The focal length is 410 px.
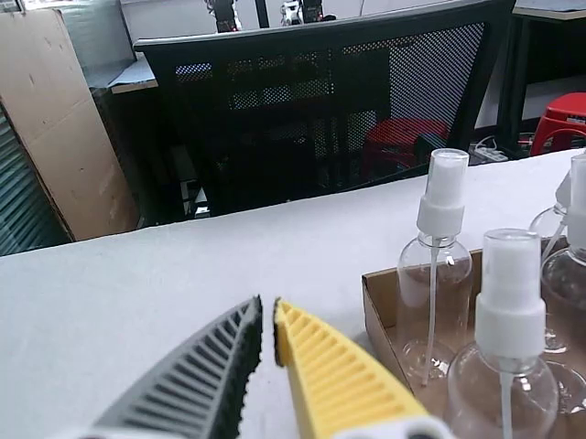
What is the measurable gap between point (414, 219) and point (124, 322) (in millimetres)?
301

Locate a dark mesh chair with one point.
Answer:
(321, 101)

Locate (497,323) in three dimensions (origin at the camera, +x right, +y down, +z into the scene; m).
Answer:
(0.074, 0.037, 0.151)

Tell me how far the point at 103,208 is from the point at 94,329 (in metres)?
1.271

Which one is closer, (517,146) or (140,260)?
(140,260)

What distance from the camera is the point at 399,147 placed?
66.6cm

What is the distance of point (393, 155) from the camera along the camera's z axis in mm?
671

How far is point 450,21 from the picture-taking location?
0.514 metres

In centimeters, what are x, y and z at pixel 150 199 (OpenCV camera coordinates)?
(-67.1, -9.8, 193.3)

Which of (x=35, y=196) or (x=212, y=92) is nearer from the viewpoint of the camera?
(x=212, y=92)

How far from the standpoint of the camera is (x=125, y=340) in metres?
0.344

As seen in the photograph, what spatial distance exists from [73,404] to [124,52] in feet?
6.830

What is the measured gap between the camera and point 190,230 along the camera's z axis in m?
0.491

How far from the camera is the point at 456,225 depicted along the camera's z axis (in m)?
0.221

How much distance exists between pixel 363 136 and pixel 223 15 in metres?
0.775

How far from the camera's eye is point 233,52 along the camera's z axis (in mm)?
523

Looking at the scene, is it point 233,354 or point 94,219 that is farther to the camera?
point 94,219

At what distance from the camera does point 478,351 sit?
0.165 metres
